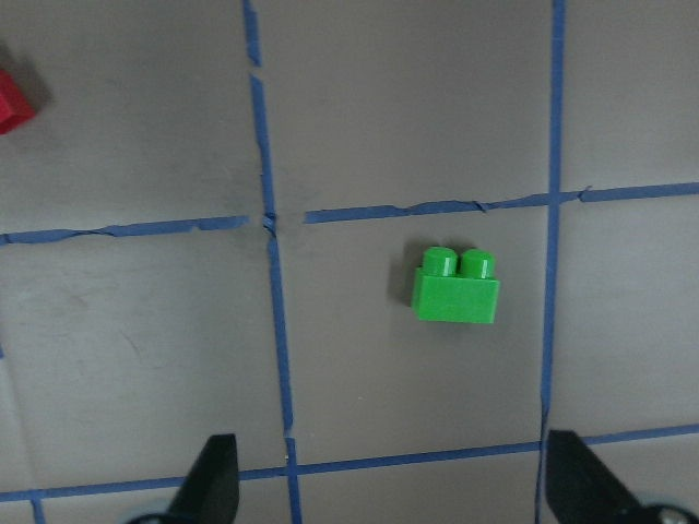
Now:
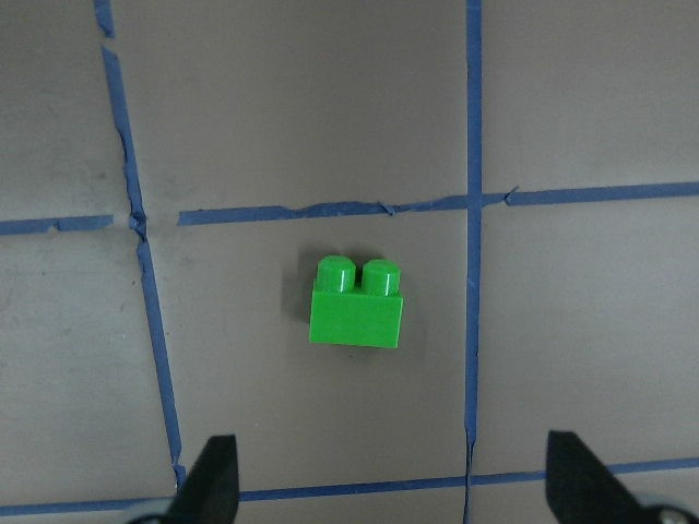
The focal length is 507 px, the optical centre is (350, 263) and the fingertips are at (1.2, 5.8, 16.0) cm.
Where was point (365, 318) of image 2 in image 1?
[467, 298]
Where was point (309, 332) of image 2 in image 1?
[418, 311]
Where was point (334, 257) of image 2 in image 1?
[436, 247]
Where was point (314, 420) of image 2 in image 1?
[410, 392]
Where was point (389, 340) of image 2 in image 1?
[486, 316]
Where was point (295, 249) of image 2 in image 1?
[402, 242]
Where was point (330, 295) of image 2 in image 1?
[437, 278]
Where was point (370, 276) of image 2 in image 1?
[469, 262]
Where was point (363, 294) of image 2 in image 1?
[464, 277]
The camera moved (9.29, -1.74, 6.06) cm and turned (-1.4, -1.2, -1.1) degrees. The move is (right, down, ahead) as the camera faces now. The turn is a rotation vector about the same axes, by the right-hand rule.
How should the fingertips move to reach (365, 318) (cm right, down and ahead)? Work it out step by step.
In image 1: (467, 298)
Lens distortion: small
Without the rotation = (467, 298) rotated by (1.4, 1.2, 1.1) degrees = (477, 288)
Shift in x = 477 - 365 = 112 px
Pixels from centre = 477 - 350 = 127 px
Depth = (focal length · move right - pixels from centre · move ahead) / shift = (507 · 9.29 - 127 · 6.06) / 112 = (4710.03 - 769.62) / 112 = 3940.41 / 112 = 35.2 cm
Right of the camera = (x - centre x) · depth / focal length = (365 - 350) · 35.2 / 507 = 1.0 cm
Down from the camera = (y - centre y) · depth / focal length = (318 - 263) · 35.2 / 507 = 3.8 cm
Offset = (right, down, depth) - fingertips = (1.0, 3.8, 35.2) - (1.2, 5.8, 16.0) = (-0.2, -2.0, 19.2) cm
Between the fingers? no
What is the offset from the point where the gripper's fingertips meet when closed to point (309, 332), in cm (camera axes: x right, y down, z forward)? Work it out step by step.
In image 1: (418, 311)
Lens distortion: small
Without the rotation = (418, 311) rotated by (1.4, 1.2, 1.1) degrees = (428, 300)
Shift in x = 428 - 309 = 119 px
Pixels from centre = 428 - 350 = 78 px
Depth = (focal length · move right - pixels from centre · move ahead) / shift = (507 · 9.29 - 78 · 6.06) / 119 = (4710.03 - 472.68) / 119 = 4237.35 / 119 = 35.6 cm
Right of the camera = (x - centre x) · depth / focal length = (309 - 350) · 35.6 / 507 = -2.9 cm
Down from the camera = (y - centre y) · depth / focal length = (332 - 263) · 35.6 / 507 = 4.8 cm
Offset = (right, down, depth) - fingertips = (-2.9, 4.8, 35.6) - (1.2, 5.8, 16.0) = (-4.1, -1.0, 19.6) cm
Between the fingers? no
